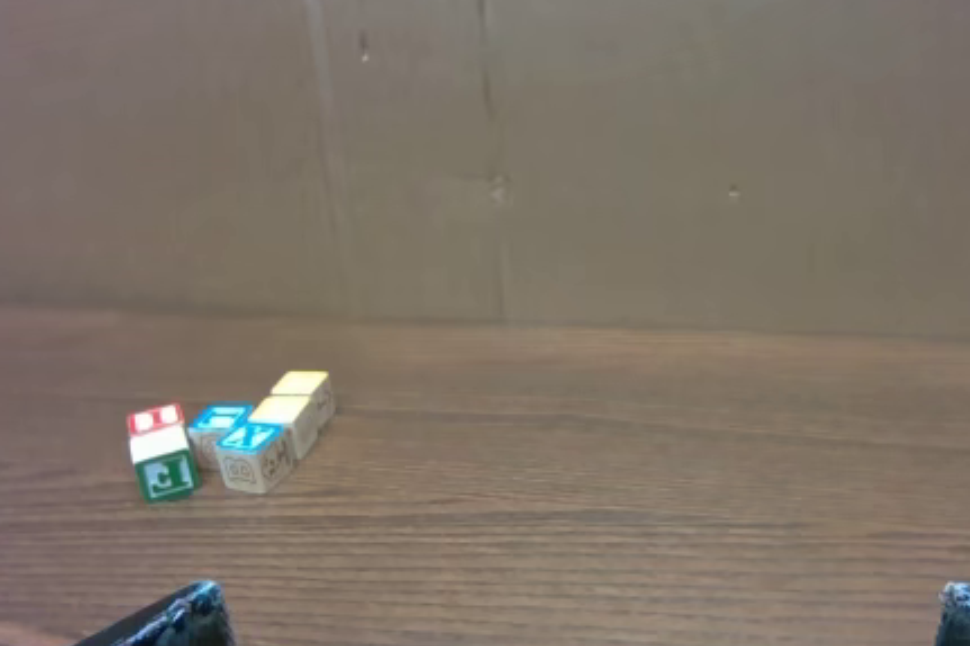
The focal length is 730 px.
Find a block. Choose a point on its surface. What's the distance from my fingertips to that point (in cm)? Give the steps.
Where the fingertips would meet: at (577, 625), depth: about 9.5 cm
Block: at (253, 451), depth: about 42.0 cm
Ahead = object depth - fingertip depth = 42.0 - 9.5 = 32.5 cm
Right of the fingertips: about -18.8 cm
Down from the fingertips: about 1.9 cm
Distance = sqrt(ahead^2 + right^2 + down^2) = sqrt(32.5^2 + (-18.8)^2 + 1.9^2) = 37.6 cm
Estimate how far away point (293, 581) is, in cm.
36.5
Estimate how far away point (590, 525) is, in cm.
40.0
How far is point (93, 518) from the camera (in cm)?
41.4
